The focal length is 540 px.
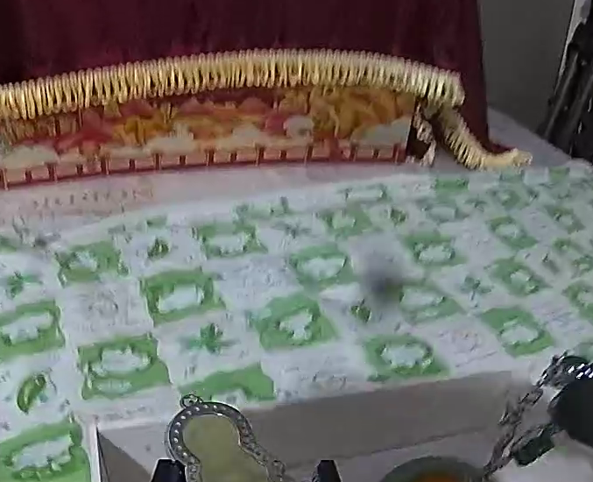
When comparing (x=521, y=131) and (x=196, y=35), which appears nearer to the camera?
(x=196, y=35)

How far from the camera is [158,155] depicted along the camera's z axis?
1.524 feet

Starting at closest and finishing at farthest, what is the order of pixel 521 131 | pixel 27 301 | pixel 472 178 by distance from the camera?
pixel 27 301, pixel 472 178, pixel 521 131

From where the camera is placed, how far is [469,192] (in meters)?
0.482

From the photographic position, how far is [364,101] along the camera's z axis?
1.627 ft

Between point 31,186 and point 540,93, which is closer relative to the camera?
point 31,186

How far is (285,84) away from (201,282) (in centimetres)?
21.7

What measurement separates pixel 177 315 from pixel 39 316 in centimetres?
7.9

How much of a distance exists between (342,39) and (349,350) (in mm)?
296

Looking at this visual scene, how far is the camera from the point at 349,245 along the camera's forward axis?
37.4 centimetres

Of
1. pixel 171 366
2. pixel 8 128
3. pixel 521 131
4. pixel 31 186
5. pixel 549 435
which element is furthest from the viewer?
pixel 521 131

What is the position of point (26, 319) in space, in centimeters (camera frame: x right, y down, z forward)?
(-15.0, 4.0, 27.1)

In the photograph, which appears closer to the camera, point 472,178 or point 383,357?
point 383,357

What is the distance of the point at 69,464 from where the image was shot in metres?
0.195

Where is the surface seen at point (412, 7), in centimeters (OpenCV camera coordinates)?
(10.5, -21.2, 44.5)

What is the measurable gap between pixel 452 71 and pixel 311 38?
13.3 cm

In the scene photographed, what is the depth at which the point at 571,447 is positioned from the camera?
0.623 feet

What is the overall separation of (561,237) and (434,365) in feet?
0.804

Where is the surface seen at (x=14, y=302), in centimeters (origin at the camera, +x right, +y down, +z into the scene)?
(-16.4, 3.1, 28.3)

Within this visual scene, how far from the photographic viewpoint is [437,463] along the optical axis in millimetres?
214

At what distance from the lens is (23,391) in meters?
0.228

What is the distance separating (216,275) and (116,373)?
0.318 feet

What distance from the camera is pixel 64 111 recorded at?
0.412 metres
